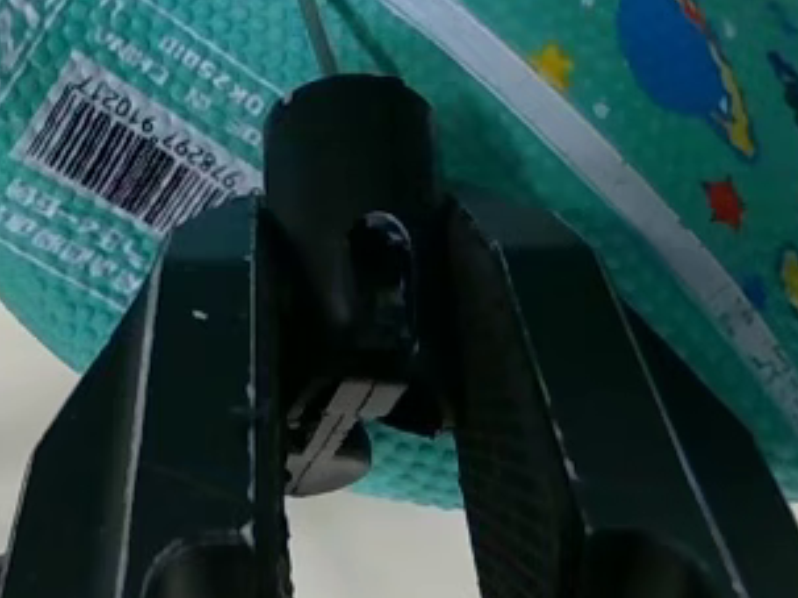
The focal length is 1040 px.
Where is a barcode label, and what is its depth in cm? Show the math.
Location: (98, 133)
Endpoints: (110, 205), (169, 111)
Size in the image = sqrt((169 - 110)**2 + (205 - 111)**2) = 111 px
True size ~ 1.4 cm
Depth = focal length * true size / size in the image = 1040 * 1.4 / 111 = 13.1 cm
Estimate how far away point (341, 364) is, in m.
0.09
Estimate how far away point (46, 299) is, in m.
0.13
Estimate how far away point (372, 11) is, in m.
0.12
